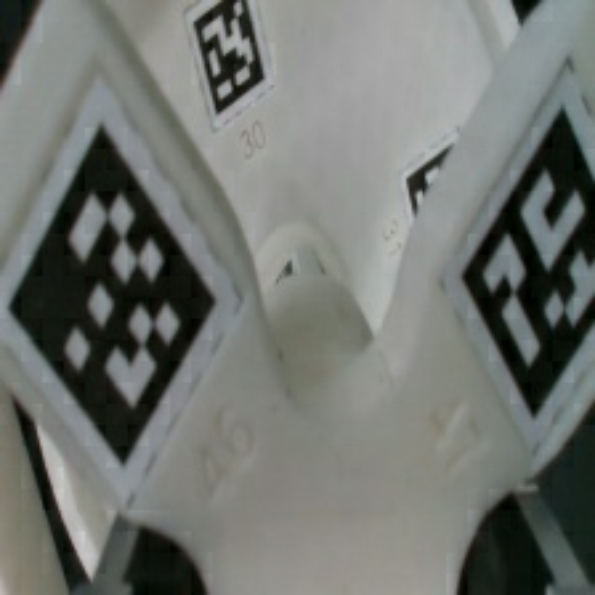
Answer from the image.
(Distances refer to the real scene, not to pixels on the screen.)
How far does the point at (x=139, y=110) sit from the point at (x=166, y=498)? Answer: 2.5 centimetres.
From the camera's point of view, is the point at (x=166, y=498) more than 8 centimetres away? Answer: No.
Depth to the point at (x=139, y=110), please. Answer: 4.2 centimetres.
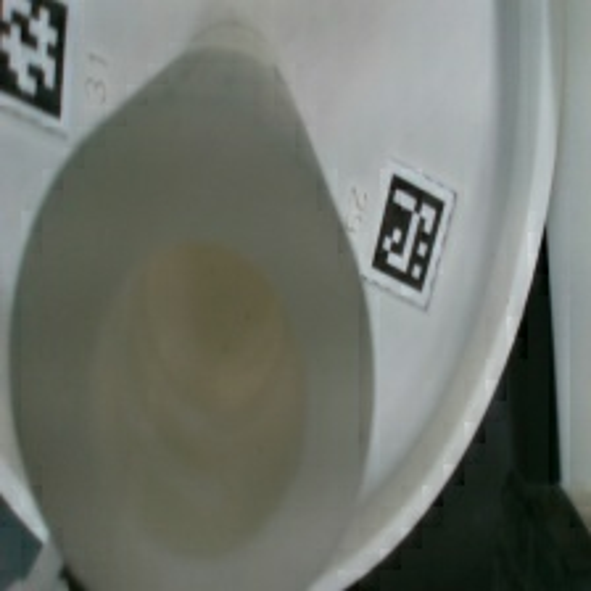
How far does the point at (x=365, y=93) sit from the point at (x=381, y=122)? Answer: 0.8 centimetres.
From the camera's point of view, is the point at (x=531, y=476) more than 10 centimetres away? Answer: Yes.
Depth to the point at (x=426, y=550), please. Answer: 18.0 centimetres.
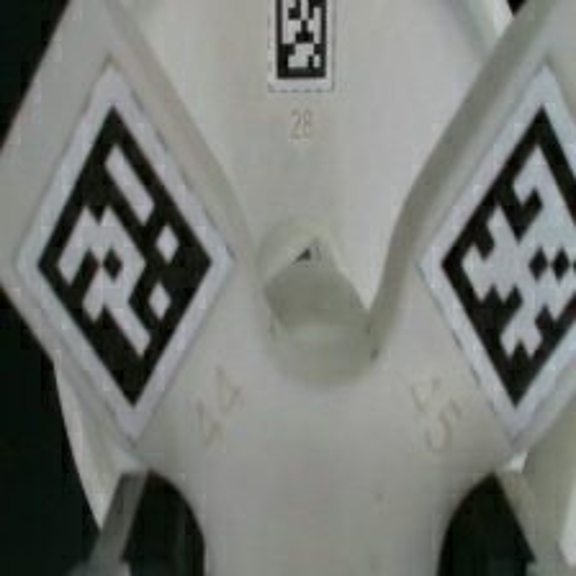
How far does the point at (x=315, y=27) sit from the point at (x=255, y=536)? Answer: 12.1 centimetres.
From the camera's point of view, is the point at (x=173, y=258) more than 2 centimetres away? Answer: Yes.
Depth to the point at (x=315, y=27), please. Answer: 15.4 centimetres.
